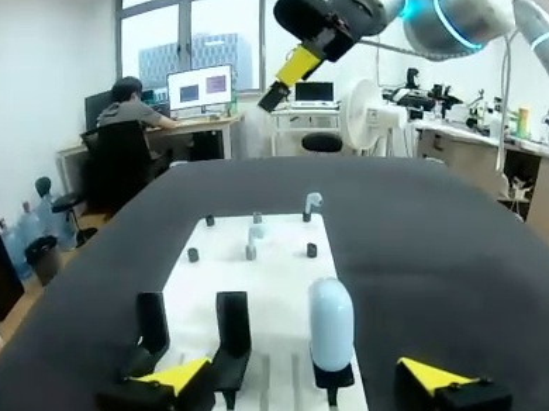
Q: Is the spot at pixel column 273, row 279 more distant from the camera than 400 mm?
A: No
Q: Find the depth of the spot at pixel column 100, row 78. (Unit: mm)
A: 2540 mm
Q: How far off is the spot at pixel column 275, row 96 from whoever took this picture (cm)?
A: 35.5 cm
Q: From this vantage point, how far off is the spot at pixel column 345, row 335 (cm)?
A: 13.3 cm
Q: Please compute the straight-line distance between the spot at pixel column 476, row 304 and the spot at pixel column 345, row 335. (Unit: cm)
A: 15.7 cm
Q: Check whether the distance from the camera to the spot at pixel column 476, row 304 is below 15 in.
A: Yes
